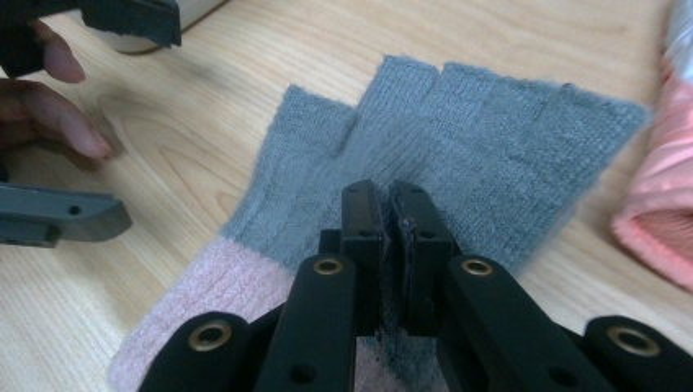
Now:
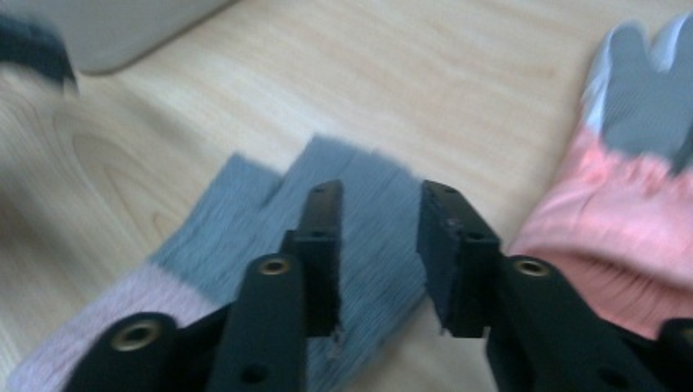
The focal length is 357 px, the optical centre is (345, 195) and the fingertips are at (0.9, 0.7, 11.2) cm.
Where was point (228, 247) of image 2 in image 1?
[308, 206]
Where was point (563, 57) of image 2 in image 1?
[634, 13]
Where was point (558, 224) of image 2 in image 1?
[679, 184]
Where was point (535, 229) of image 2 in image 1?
[651, 190]
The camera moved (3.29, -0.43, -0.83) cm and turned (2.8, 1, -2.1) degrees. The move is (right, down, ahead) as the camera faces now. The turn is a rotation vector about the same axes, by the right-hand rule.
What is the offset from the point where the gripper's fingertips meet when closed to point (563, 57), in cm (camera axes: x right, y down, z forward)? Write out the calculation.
Match in image 1: (634, 13)
Lens distortion: small
Without the rotation = (634, 13) rotated by (-2.8, -1, 2.1) degrees = (623, 47)
Disparity in x = 623 - 563 = 60 px
Pixels from centre = 623 - 345 = 278 px
Depth = (focal length · move right - pixels from centre · move ahead) / disparity = (357 · 3.29 - 278 · (-0.83)) / 60 = (1174.53 - (-230.74)) / 60 = 1405.27 / 60 = 23.4 cm
Right of the camera = (x - centre x) · depth / focal length = (563 - 345) · 23.4 / 357 = 14.3 cm
Down from the camera = (y - centre y) · depth / focal length = (57 - 195) · 23.4 / 357 = -9.0 cm
Offset = (right, down, depth) - fingertips = (14.3, -9.0, 23.4) - (0.9, 0.7, 11.2) = (13.4, -9.7, 12.2) cm
Between the fingers? no
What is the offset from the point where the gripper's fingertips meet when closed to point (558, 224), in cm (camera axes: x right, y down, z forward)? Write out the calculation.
Match in image 1: (679, 184)
Lens distortion: small
Without the rotation = (679, 184) rotated by (-2.8, -1, 2.1) degrees = (668, 213)
Disparity in x = 668 - 558 = 110 px
Pixels from centre = 668 - 345 = 323 px
Depth = (focal length · move right - pixels from centre · move ahead) / disparity = (357 · 3.29 - 323 · (-0.83)) / 110 = (1174.53 - (-268.09)) / 110 = 1442.62 / 110 = 13.1 cm
Right of the camera = (x - centre x) · depth / focal length = (558 - 345) · 13.1 / 357 = 7.8 cm
Down from the camera = (y - centre y) · depth / focal length = (224 - 195) · 13.1 / 357 = 1.1 cm
Offset = (right, down, depth) - fingertips = (7.8, 1.1, 13.1) - (0.9, 0.7, 11.2) = (6.9, 0.4, 1.9) cm
Between the fingers? no
